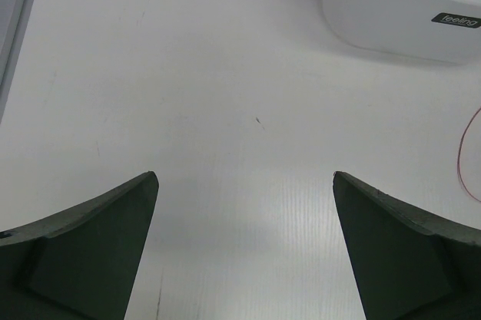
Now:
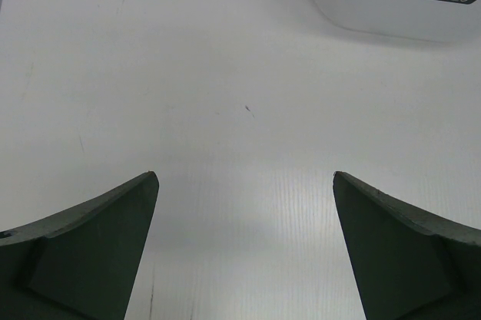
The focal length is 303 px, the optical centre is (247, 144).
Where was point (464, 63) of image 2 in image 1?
[471, 83]
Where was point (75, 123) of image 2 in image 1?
[93, 129]
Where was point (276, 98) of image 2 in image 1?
[286, 112]
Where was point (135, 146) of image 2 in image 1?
[149, 153]
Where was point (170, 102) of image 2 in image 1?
[183, 112]
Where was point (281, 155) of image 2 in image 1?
[289, 167]
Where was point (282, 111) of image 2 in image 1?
[291, 124]
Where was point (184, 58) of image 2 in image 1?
[198, 70]
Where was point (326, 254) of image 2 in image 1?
[330, 266]
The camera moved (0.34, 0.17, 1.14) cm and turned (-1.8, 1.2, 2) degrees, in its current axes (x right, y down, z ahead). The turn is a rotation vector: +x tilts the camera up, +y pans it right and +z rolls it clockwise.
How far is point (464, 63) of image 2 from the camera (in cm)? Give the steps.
Same point in image 1: (471, 83)
Lens distortion: small
With the camera's turn undone = (471, 83) rotated by (1.8, -1.2, -2) degrees = (460, 66)
Disparity in x = 460 - 464 = -4 px, too small to triangulate
Depth by eye ~ 36.0 cm
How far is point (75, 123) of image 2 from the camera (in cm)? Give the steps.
Same point in image 1: (93, 129)
Lens distortion: small
With the camera's turn undone = (93, 129) rotated by (1.8, -1.2, -2) degrees = (84, 125)
Disparity in x = 84 - 75 = 9 px, too small to triangulate
Depth by eye ~ 32.8 cm
